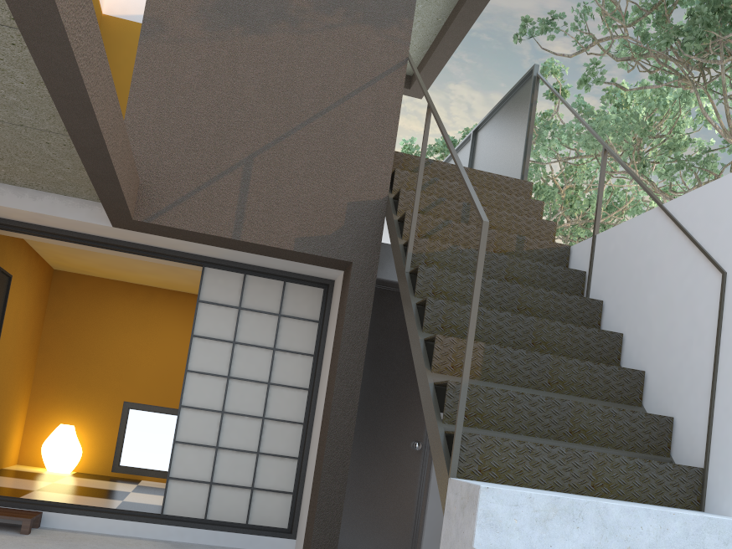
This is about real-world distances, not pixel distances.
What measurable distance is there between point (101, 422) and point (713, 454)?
248 inches

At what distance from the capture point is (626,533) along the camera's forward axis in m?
2.59

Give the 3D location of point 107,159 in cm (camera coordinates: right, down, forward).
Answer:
(-124, -55, 364)

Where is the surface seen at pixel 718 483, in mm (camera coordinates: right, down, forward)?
(1467, 866, 2995)

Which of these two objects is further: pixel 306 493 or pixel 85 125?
pixel 306 493

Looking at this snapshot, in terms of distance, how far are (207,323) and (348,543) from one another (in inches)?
74.6

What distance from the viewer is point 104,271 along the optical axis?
756cm

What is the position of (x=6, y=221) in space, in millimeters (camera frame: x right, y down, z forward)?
(-2475, -360, 5173)

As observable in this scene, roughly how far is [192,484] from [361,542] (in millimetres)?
1288

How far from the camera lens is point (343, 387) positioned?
15.7 ft

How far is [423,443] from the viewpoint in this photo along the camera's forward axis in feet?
17.2

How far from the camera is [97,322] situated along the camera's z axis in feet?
25.7

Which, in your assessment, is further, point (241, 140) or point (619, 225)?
point (241, 140)

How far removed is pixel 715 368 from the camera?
3164 millimetres

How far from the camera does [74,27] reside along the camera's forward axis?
2.57m

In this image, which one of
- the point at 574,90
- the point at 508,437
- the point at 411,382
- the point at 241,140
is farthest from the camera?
the point at 574,90

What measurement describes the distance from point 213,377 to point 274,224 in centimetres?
129

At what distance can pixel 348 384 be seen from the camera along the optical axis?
4.79 meters

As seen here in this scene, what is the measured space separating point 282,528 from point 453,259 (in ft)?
7.95

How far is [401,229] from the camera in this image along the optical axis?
4.79m

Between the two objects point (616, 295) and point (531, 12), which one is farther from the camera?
point (531, 12)

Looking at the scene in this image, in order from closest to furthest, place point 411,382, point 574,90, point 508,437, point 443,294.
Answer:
point 508,437
point 443,294
point 411,382
point 574,90

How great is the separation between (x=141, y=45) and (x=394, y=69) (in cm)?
166
